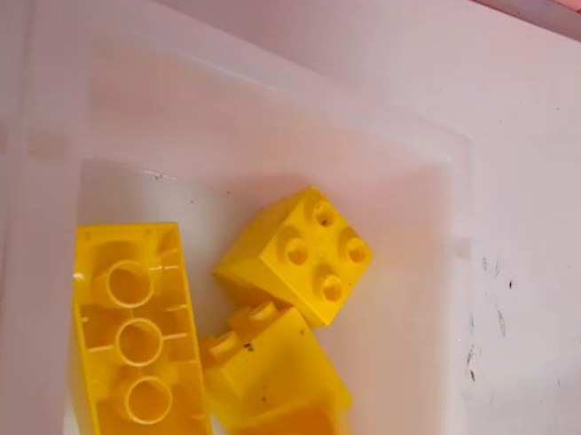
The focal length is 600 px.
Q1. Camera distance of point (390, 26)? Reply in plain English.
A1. About 29.3cm.

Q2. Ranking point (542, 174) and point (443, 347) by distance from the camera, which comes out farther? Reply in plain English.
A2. That would be point (542, 174).

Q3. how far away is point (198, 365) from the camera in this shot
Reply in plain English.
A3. Its depth is about 18.9cm.

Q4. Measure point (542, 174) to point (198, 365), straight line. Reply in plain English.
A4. It comes to 23.5cm.

